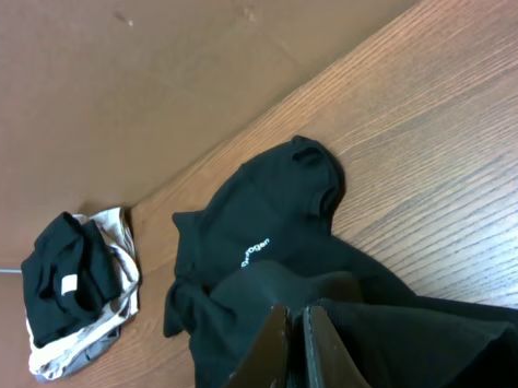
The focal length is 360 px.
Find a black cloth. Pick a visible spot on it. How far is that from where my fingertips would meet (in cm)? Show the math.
Where the fingertips would meet: at (295, 325), depth ≈ 9.5 cm
Black cloth: at (72, 253), depth ≈ 62.5 cm
Ahead = object depth - fingertip depth = 62.5 - 9.5 = 53.0 cm
Right of the fingertips ≈ -39.7 cm
Down from the fingertips ≈ 6.8 cm
Distance = √(ahead² + right² + down²) = √(53.0² + (-39.7)² + 6.8²) = 66.6 cm
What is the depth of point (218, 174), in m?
0.629
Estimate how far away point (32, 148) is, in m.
0.543
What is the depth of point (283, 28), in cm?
48.5
